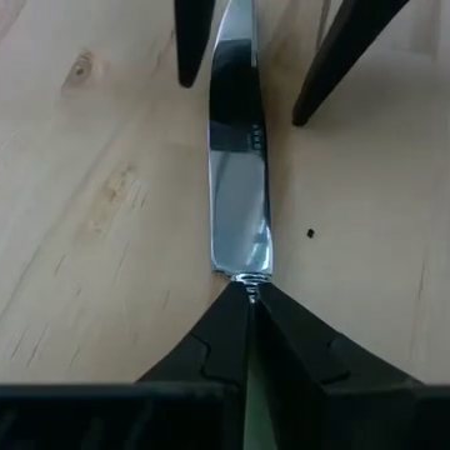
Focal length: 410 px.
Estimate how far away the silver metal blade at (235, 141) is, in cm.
12.9
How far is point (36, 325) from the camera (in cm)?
11.8
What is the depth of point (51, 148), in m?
0.137
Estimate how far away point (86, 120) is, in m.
0.141
